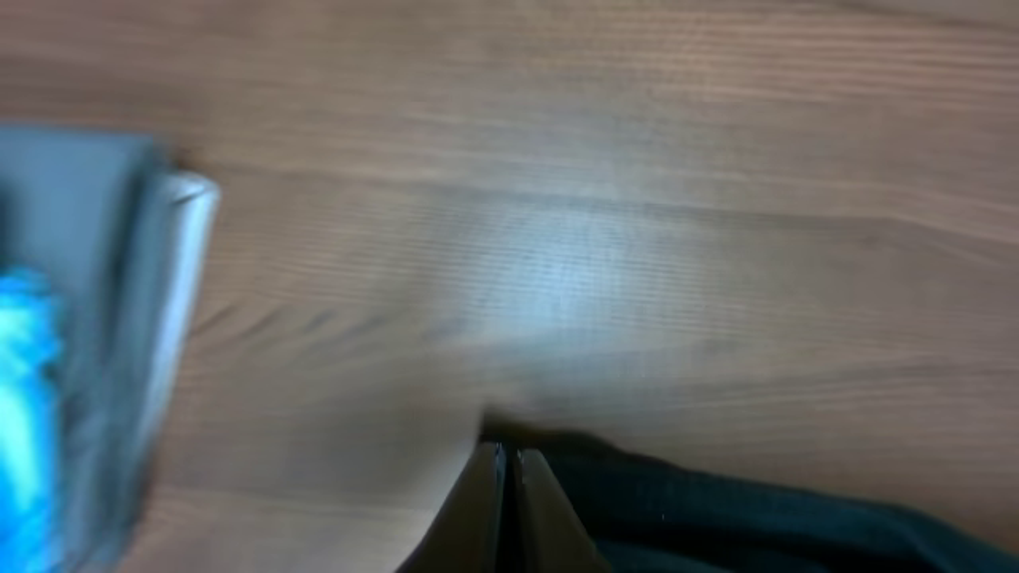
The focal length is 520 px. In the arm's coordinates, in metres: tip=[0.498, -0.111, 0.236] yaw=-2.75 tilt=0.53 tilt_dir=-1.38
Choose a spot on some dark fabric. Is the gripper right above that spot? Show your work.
Dark fabric: at (83, 204)
Going straight down, the gripper lands at: (465, 362)
Offset right in the image ≈ -0.189 m
Offset up in the image ≈ 0.081 m
Image right, in the arm's axes = (cos(yaw), sin(yaw)) = (cos(-2.75), sin(-2.75)) = (-0.924, -0.382)
Image up, in the arm's axes = (-sin(yaw), cos(yaw)) = (0.382, -0.924)
Move = offset right × image right + offset up × image up = -0.189 × (-0.924, -0.382) + 0.081 × (0.382, -0.924) = (0.206, -0.003) m
Target = tip + move = (0.498, -0.111) + (0.206, -0.003) = (0.704, -0.114) m
Length of the move = √(0.206² + (-0.003)²) = 0.206 m
Lined up (within 0.02 m)? 0.206 ≥ 0.02, so no
